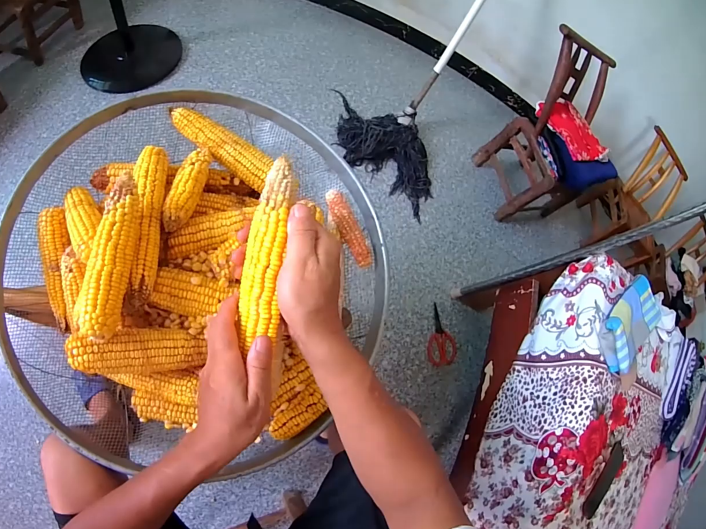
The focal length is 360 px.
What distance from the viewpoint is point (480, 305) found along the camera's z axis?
1.102 metres

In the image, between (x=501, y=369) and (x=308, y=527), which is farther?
(x=501, y=369)

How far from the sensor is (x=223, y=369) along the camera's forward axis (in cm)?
28.5

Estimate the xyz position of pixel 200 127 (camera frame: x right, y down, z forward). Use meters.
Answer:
(-0.204, -0.194, 0.435)

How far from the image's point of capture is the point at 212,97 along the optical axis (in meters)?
0.441

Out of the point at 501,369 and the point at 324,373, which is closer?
the point at 324,373

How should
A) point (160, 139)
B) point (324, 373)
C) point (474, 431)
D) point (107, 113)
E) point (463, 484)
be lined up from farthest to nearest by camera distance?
point (160, 139), point (474, 431), point (463, 484), point (107, 113), point (324, 373)

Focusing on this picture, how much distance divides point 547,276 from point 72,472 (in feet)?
3.170

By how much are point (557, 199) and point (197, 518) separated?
162.1cm

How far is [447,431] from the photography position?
955 mm

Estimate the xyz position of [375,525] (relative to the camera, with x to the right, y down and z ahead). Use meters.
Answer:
(0.046, 0.307, 0.342)

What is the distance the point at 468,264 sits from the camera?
3.677 ft

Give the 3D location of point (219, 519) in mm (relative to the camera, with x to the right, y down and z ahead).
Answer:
(-283, 622, 650)

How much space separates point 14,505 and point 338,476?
0.886m

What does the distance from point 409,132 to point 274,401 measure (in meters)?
0.967

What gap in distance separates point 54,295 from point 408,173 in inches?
39.51

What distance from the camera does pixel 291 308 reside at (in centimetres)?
30.0

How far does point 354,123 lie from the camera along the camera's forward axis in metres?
1.063

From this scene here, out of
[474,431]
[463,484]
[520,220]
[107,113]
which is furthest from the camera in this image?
[520,220]

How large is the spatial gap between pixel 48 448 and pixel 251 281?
30.0cm

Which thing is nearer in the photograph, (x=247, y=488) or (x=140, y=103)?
(x=140, y=103)

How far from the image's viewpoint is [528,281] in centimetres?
81.6

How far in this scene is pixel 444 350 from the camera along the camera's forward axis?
100.5cm
